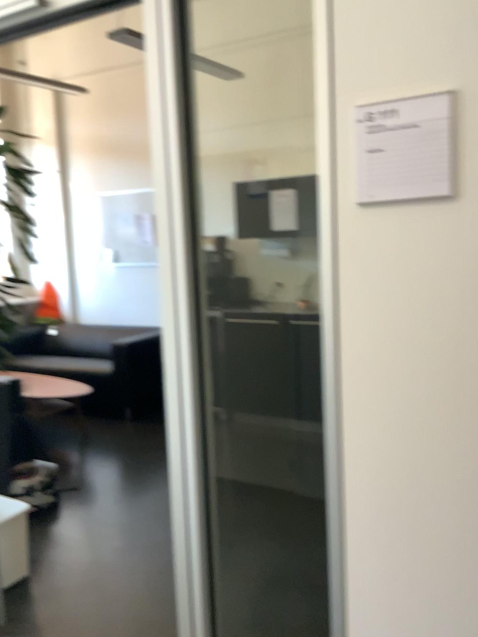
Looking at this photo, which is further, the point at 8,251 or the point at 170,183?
the point at 8,251

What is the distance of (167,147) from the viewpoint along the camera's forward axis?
1.70 metres

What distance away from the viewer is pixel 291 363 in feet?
15.2

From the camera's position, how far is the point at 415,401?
55.2 inches

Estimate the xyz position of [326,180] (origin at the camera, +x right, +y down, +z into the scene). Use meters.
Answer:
(0.20, -0.31, 1.43)

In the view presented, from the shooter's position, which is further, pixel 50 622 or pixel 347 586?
pixel 50 622

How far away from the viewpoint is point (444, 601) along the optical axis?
142 cm

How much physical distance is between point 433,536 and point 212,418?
0.66m

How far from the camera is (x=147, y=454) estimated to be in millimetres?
4382

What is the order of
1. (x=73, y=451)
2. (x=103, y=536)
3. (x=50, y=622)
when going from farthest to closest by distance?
(x=73, y=451) → (x=103, y=536) → (x=50, y=622)

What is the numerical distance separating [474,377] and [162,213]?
0.91 m

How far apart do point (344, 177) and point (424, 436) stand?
603 millimetres

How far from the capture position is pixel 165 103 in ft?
5.49

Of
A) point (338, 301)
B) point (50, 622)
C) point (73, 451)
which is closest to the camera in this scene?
point (338, 301)

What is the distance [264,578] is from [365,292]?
172 cm

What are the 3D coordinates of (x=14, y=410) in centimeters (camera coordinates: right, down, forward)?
(-124, 51, 356)

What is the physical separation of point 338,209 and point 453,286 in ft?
1.01

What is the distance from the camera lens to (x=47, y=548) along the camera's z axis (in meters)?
3.04

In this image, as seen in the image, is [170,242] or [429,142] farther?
[170,242]

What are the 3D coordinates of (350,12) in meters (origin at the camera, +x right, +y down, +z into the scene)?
(0.24, -0.66, 1.37)

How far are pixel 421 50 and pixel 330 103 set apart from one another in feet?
0.72

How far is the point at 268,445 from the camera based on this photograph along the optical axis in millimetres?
4319

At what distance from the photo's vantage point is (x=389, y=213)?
4.53 feet
